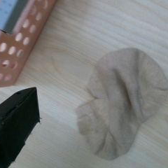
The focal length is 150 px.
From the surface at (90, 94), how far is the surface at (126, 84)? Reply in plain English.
The surface at (90, 94) and the surface at (126, 84) sit about 4.4cm from each other.
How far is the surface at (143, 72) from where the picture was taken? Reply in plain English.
Seen from the camera, the surface at (143, 72) lies at a depth of 17.6cm.
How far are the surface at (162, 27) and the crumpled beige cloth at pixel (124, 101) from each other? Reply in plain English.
The surface at (162, 27) and the crumpled beige cloth at pixel (124, 101) sit about 9.9cm from each other.
